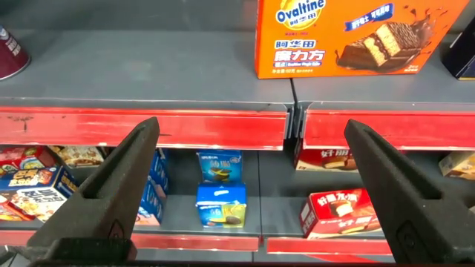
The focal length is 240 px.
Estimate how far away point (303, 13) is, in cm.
21.5
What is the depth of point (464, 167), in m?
0.512
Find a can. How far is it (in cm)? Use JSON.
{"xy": [13, 55], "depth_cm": 26.0}
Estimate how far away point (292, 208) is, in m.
0.558
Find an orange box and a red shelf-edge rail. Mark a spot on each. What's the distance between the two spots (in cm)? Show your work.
Orange box: at (323, 37), depth: about 23.1 cm
Red shelf-edge rail: at (194, 129), depth: about 24.4 cm
Gap across the image: about 15.4 cm
Depth gap = 24.4 - 23.1 = 1.3 cm
Straight-line distance = sqrt(gap across the image^2 + depth gap^2) = sqrt(15.4^2 + 1.3^2) = 15.5 cm
